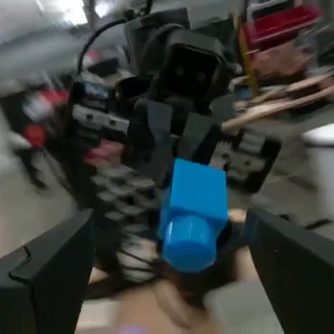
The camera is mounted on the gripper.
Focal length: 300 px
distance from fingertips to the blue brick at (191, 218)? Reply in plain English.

Right now, the blue brick at (191, 218) is 0.056 m from the gripper tips.

